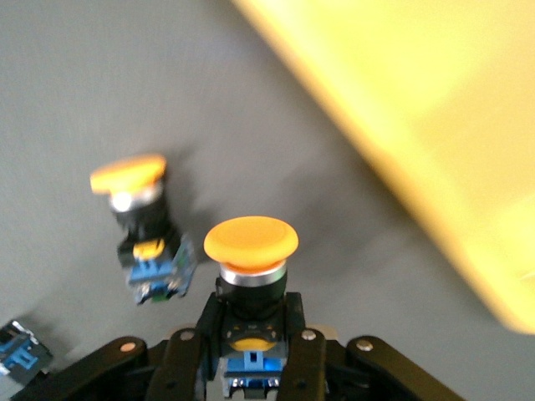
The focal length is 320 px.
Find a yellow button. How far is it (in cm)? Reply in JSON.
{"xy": [132, 175], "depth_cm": 16.4}
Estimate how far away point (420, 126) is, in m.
0.189
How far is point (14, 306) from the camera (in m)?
0.220
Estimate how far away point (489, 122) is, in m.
0.190
